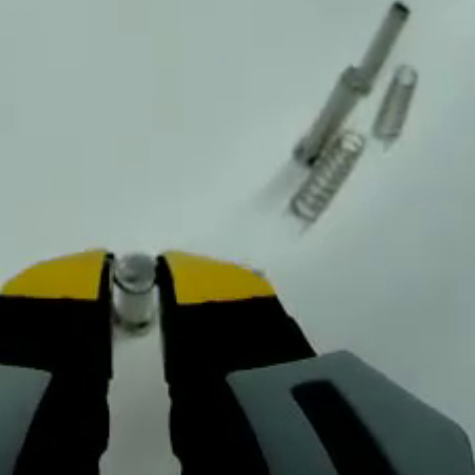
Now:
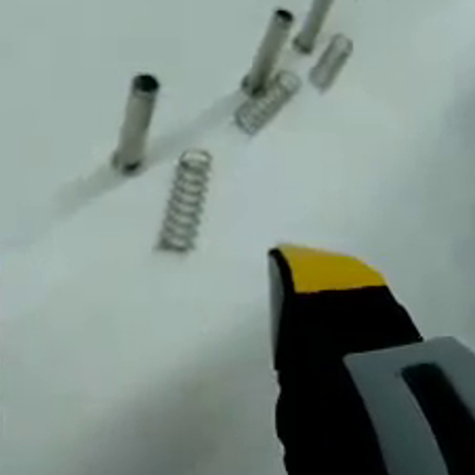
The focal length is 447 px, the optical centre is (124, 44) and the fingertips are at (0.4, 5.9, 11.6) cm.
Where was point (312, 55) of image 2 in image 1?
[373, 92]
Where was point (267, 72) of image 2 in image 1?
[327, 136]
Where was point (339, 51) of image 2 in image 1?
[404, 84]
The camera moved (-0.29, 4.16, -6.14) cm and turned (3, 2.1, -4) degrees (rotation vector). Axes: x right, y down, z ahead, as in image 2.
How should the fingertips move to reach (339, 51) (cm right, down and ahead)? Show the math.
Match in image 1: (404, 84)
Lens distortion: too large to triangulate
Estimated depth ≈ 28.8 cm
Right of the camera ≈ 15.1 cm
Down from the camera ≈ 0.5 cm
From the fingertips = (right, down, depth) − fingertips = (15.1, 0.5, 28.8) − (0.4, 5.9, 11.6) = (14.7, -5.4, 17.2) cm
Is that point where the fingertips would close? no
